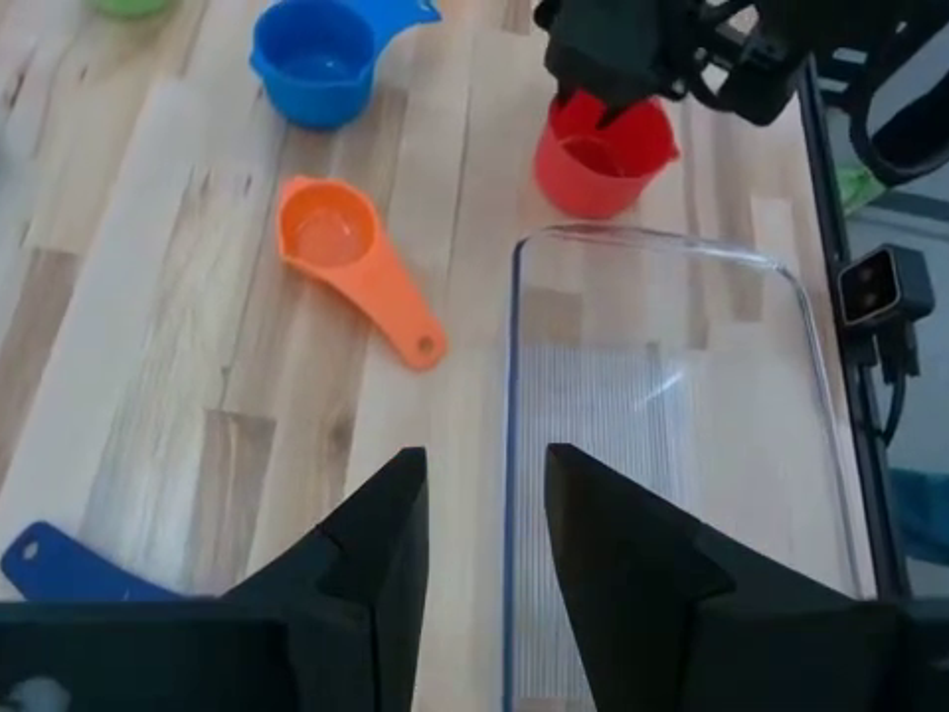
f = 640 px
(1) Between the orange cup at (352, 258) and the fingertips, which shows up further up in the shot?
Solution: the orange cup at (352, 258)
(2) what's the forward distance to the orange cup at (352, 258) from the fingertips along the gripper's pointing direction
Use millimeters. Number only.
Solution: 292
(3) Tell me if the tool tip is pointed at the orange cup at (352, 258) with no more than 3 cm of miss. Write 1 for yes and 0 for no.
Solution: 0
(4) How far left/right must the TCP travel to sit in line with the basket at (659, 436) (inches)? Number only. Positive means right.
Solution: 5.2
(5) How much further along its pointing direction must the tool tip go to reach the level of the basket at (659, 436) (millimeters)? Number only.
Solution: 259
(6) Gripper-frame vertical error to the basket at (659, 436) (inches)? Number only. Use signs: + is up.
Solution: -4.8
